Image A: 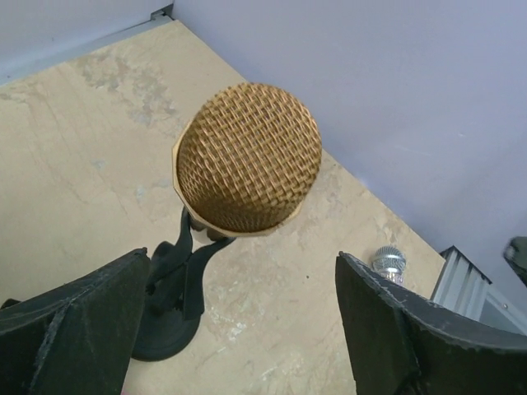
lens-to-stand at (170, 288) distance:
23.2 cm
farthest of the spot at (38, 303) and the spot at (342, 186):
the spot at (342, 186)
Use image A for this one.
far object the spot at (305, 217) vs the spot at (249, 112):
the spot at (305, 217)
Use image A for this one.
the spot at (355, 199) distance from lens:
65.1 cm
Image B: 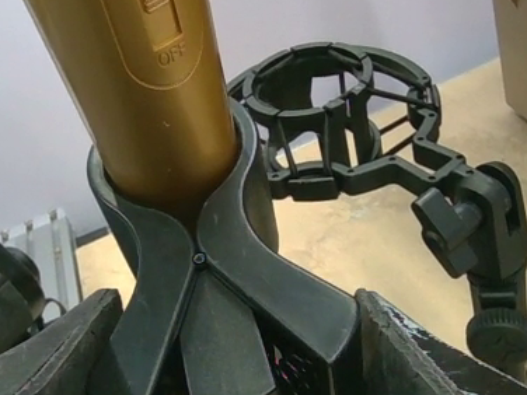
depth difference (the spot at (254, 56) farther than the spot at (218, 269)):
55.8 cm
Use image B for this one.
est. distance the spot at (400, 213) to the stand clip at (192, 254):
41.0 cm
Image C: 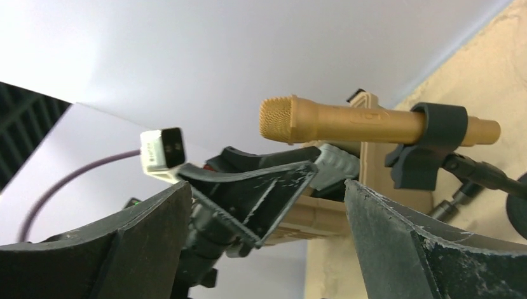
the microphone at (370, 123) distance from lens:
26.0 cm
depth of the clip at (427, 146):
26.4 cm
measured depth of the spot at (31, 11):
69.8 cm
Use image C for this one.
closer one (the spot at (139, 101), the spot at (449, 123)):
the spot at (449, 123)
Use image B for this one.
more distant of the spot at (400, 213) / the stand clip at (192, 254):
the spot at (400, 213)
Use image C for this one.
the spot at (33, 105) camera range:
242.3 cm
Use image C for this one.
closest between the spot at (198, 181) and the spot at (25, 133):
the spot at (198, 181)
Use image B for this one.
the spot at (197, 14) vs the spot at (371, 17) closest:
the spot at (197, 14)
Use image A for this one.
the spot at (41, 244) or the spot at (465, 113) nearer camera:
the spot at (41, 244)
